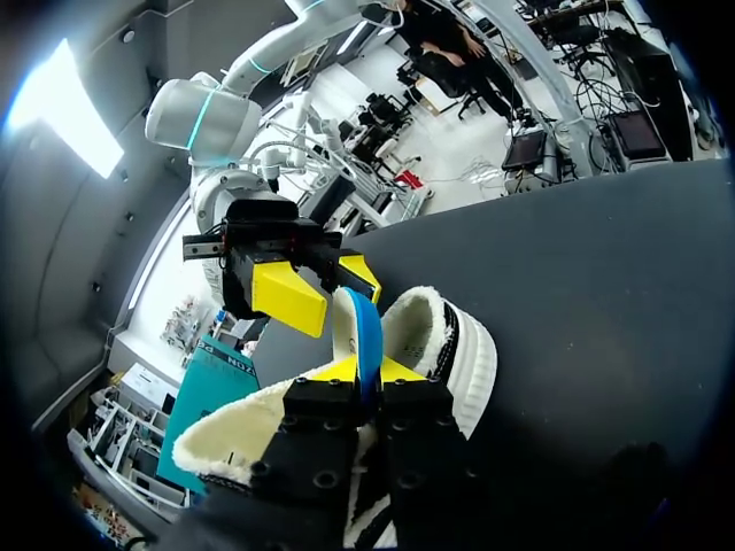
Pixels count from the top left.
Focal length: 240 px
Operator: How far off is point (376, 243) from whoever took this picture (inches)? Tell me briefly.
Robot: The distance between the lens and point (376, 243) is 13.7 inches.
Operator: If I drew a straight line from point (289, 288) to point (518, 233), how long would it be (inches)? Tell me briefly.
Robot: Point (518, 233) lies at a distance from point (289, 288) of about 6.4 inches.
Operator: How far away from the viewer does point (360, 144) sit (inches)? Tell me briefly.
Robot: Seen from the camera, point (360, 144) lies at a depth of 81.7 inches.
